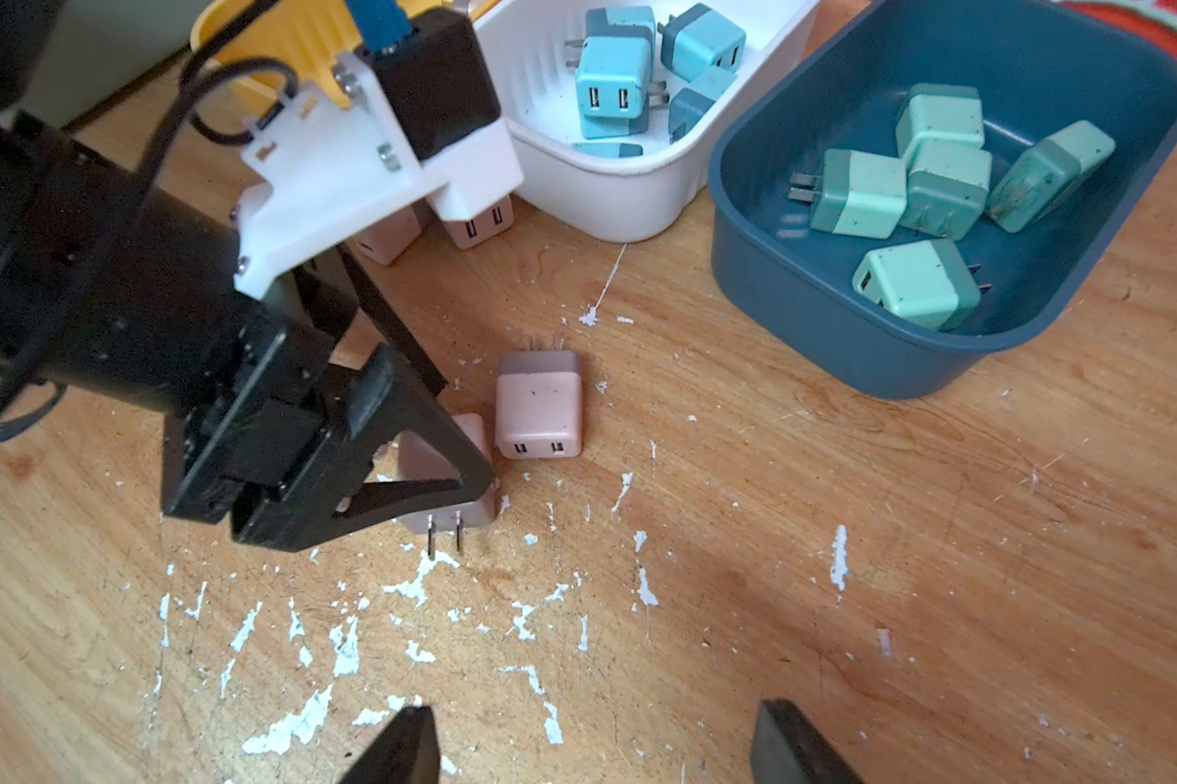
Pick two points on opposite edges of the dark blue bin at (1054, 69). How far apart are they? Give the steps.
Physical size ≈ 16.8 cm
Edge pixels: (794, 70), (1086, 275)
Apparent size = √((1086 − 794)² + (275 − 70)²) = 357 px
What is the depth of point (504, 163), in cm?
15.2
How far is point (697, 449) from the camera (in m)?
0.263
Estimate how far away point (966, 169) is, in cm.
29.2
